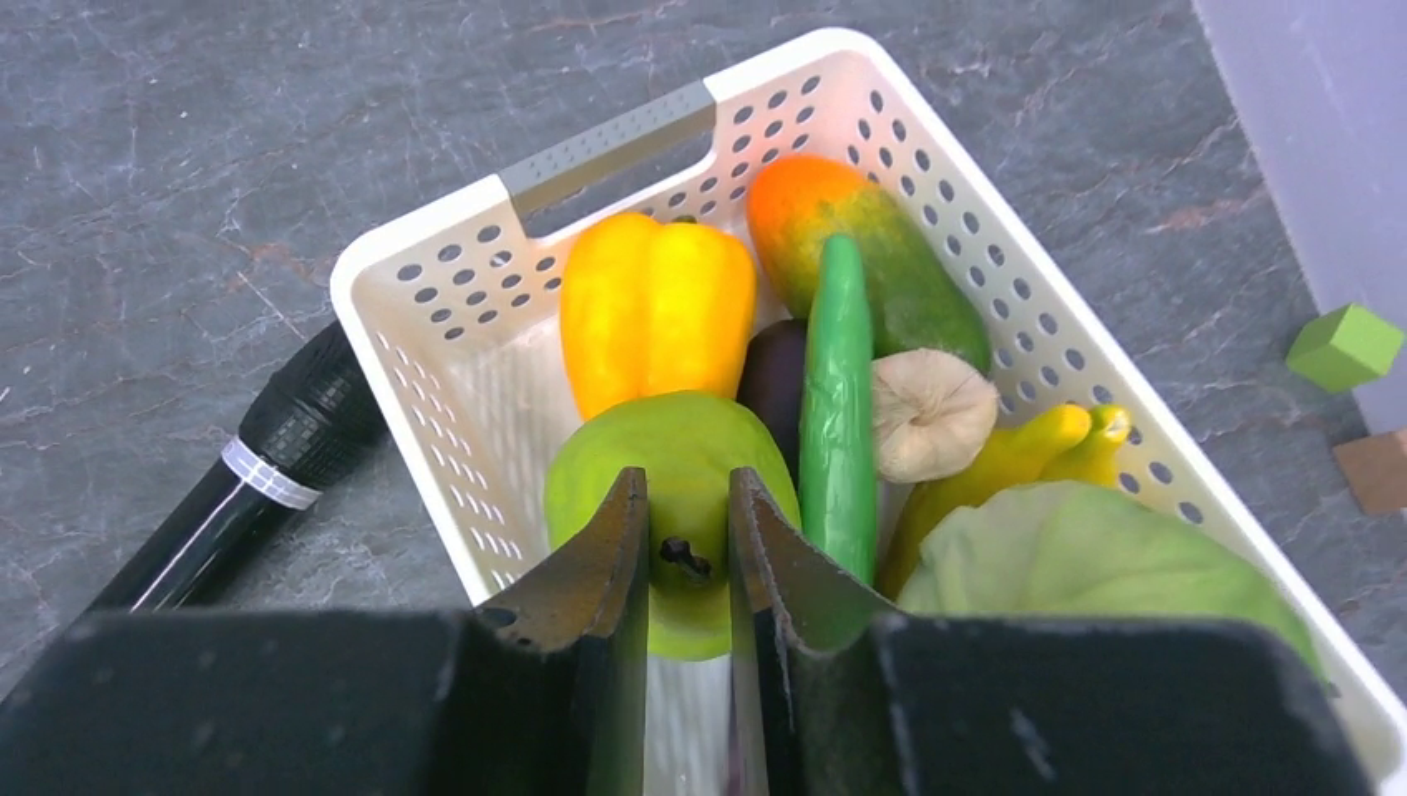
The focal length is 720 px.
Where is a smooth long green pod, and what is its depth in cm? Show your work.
Location: (837, 438)
Edges: (803, 410), (871, 410)
Size in pixels = 871 − 803 = 68 px
Physical size ≈ 2.0 cm
Distance = focal length × physical size ÷ size in pixels = 720 × 2.0 ÷ 68 = 21.2 cm
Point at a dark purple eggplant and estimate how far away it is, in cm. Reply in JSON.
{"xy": [774, 365], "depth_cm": 26.2}
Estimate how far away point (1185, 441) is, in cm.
21.9
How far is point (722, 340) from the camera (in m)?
0.25
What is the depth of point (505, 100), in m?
0.35
